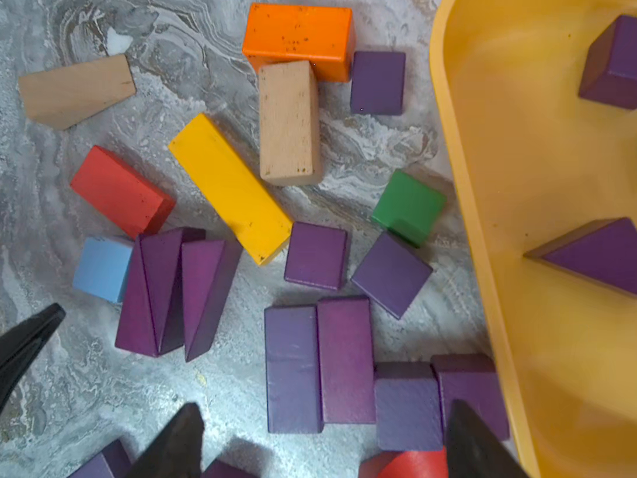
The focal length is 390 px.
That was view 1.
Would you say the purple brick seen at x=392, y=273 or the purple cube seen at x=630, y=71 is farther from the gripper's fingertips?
The purple cube.
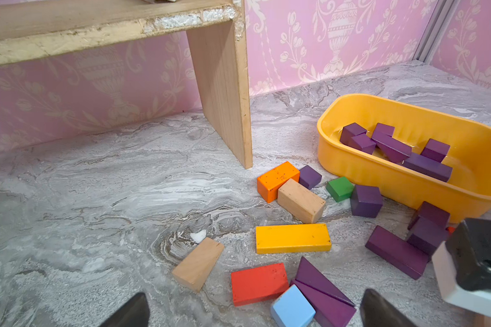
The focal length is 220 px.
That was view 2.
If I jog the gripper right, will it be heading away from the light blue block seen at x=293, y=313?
No.
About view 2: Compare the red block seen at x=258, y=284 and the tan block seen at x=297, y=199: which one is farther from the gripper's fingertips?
The tan block.
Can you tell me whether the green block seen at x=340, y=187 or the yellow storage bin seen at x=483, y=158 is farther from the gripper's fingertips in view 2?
The yellow storage bin.
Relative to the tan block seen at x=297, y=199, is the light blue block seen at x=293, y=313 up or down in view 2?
Down.
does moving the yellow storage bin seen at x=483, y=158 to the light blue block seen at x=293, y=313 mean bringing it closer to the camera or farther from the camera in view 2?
Closer.
